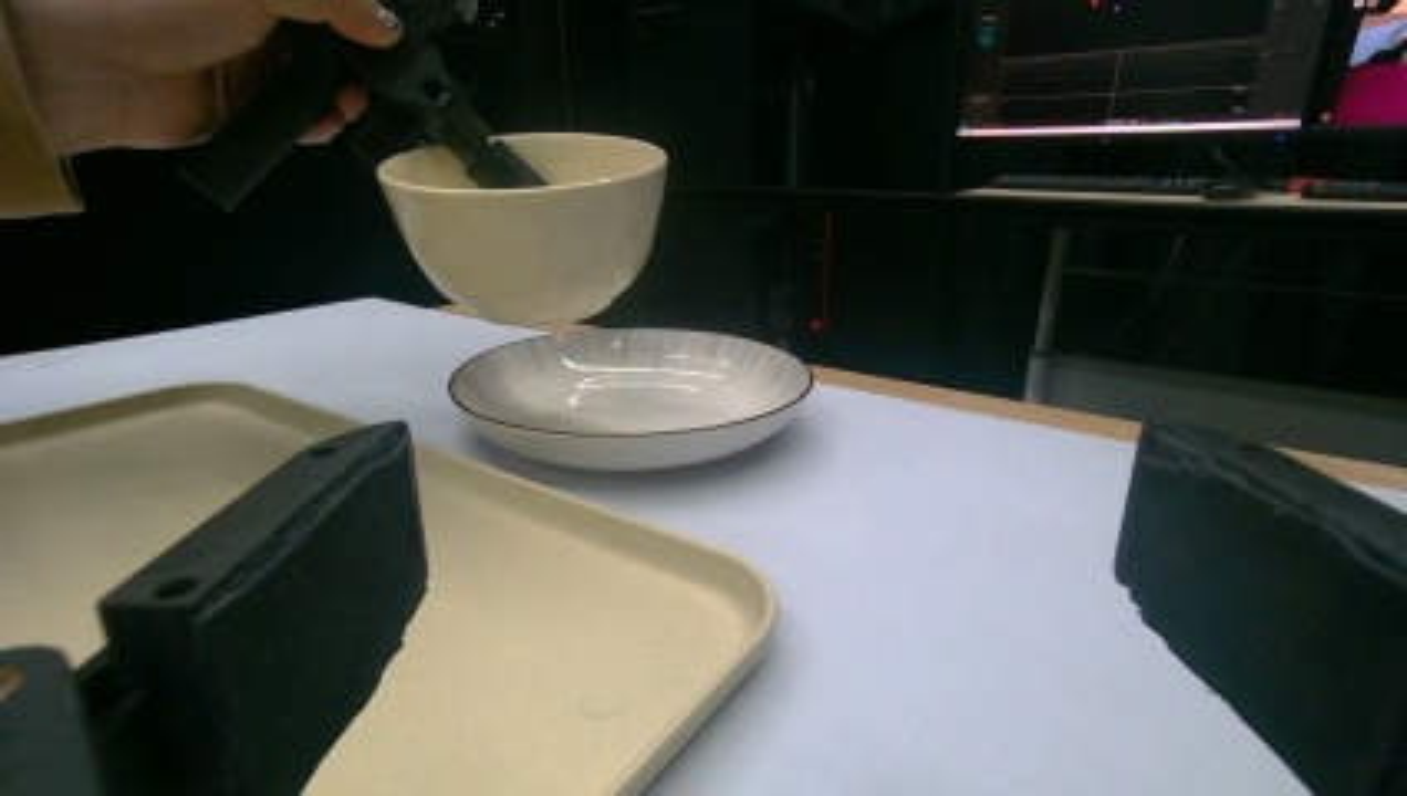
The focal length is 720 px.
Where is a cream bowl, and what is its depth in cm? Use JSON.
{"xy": [529, 227], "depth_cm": 27.2}
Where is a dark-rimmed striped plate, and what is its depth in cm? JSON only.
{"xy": [632, 396], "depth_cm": 41.3}
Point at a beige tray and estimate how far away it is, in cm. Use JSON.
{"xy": [549, 631], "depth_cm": 21.1}
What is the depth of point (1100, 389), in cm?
156.7
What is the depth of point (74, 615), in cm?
21.6
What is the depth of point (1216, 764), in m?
0.17
